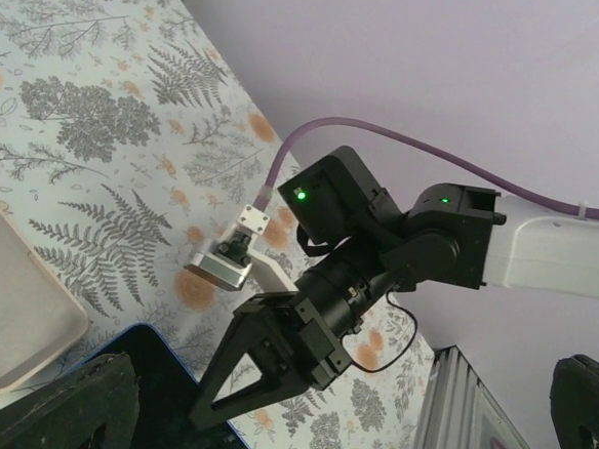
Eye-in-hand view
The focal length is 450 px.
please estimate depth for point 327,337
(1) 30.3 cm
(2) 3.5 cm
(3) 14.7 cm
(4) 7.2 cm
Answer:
1
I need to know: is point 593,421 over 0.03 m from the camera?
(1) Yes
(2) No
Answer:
1
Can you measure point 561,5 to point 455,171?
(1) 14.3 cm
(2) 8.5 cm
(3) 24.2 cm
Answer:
3
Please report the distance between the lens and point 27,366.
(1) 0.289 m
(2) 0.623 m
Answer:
1
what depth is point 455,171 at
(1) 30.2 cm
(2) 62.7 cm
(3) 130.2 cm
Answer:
2
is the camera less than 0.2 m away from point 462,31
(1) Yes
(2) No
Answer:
2
